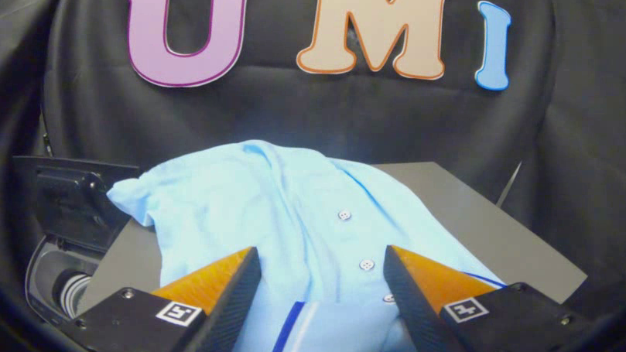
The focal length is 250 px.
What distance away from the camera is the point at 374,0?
0.367m

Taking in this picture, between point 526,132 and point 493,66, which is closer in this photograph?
point 493,66

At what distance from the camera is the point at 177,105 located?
1.468 feet

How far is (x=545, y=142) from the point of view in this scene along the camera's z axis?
60.7cm

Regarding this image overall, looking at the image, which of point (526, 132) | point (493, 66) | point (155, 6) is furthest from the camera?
point (526, 132)

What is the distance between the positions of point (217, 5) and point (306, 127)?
1.120 ft

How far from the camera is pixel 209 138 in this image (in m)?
0.497

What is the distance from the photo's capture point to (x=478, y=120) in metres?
0.556

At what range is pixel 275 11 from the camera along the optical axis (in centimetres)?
37.0

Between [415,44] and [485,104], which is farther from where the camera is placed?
[485,104]

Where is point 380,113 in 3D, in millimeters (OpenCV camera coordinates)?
(144, -152, 513)

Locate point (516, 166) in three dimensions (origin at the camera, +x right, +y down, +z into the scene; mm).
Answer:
(700, -13, 671)

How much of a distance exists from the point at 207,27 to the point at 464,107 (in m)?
0.621

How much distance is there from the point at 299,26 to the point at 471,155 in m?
0.581

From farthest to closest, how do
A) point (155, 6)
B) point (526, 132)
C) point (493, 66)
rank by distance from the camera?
point (526, 132) → point (493, 66) → point (155, 6)

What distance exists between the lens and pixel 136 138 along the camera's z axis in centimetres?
46.1

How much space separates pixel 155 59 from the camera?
1.267ft

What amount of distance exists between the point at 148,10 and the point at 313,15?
0.350 meters

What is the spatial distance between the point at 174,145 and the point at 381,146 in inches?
18.18

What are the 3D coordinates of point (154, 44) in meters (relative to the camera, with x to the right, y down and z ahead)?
(-0.327, -0.287, 0.367)

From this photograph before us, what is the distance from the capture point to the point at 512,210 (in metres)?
0.773

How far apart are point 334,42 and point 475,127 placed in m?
0.450

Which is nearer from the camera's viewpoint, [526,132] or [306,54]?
[306,54]
